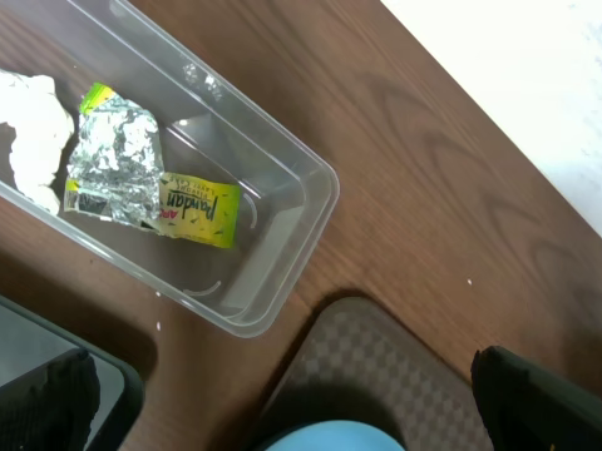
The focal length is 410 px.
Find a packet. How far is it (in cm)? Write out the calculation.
Pixel: (197, 209)
Opposite edges: (159, 202), (236, 218)
Size in the image = √((236 - 159)² + (218 - 202)²) = 79 px
Real size ≈ 6.4 cm
Depth = focal length × real size / size in the image = 410 × 6.4 / 79 = 33.2 cm
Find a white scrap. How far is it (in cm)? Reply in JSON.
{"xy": [16, 119], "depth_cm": 27.5}
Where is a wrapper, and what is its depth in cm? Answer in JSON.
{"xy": [117, 169], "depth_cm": 29.8}
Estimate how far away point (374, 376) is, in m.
0.386
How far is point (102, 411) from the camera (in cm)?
28.8
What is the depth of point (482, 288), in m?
0.471
